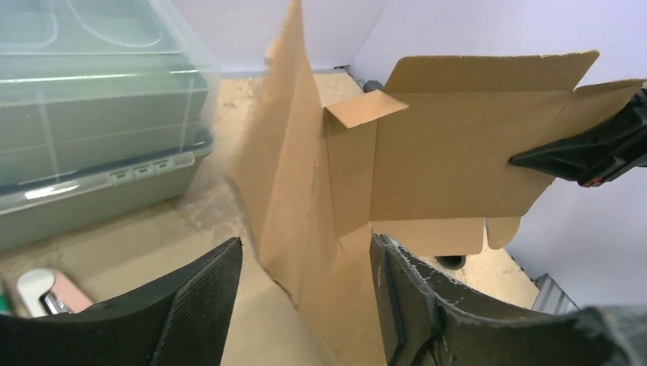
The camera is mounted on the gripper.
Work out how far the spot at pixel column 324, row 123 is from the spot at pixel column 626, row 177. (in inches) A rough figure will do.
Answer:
25 in
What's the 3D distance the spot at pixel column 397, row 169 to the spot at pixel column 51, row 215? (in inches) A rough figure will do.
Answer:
15 in
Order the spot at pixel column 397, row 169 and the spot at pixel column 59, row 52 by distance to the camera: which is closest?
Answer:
the spot at pixel column 59, row 52
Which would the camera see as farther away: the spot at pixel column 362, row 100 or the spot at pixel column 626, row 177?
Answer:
the spot at pixel column 626, row 177
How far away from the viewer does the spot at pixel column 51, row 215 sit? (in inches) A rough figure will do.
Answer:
12 in
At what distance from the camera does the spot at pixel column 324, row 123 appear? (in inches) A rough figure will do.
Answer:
13 in
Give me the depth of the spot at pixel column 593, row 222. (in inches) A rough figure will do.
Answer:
26 in
